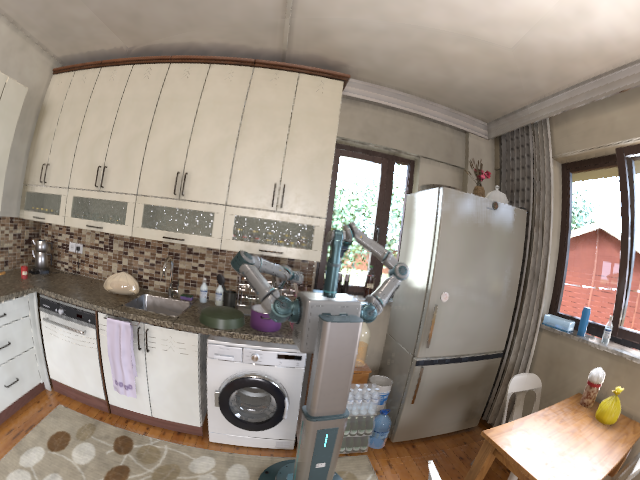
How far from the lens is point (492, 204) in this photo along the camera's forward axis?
1.77 metres

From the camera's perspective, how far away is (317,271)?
2.36 metres

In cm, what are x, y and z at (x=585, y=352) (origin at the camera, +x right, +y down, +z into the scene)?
(178.2, 75.5, 119.3)

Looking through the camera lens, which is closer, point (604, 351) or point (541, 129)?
point (604, 351)

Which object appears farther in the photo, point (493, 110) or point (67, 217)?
point (493, 110)

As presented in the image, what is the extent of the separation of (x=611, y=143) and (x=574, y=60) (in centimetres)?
60.8

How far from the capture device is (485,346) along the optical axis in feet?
5.98

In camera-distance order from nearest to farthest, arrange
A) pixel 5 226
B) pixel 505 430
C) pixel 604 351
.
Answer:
pixel 505 430 → pixel 604 351 → pixel 5 226

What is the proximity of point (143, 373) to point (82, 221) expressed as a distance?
1.21 m

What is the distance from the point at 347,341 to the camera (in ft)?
3.51

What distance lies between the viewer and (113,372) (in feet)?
4.60

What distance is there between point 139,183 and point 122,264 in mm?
784

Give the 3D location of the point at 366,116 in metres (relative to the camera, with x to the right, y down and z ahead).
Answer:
(0.397, -1.053, 2.238)

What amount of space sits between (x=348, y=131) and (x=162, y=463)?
2.80m

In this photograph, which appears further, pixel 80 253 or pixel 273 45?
pixel 80 253

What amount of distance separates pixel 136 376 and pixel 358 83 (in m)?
2.76

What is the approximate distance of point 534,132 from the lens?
6.014ft

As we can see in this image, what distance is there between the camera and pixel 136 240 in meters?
2.00

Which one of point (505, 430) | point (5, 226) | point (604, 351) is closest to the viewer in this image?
point (505, 430)

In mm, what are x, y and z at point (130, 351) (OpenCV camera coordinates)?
(-1200, 706, 1417)

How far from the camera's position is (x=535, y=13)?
83.0 centimetres

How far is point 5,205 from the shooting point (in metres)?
1.28

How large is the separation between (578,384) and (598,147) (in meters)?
1.65
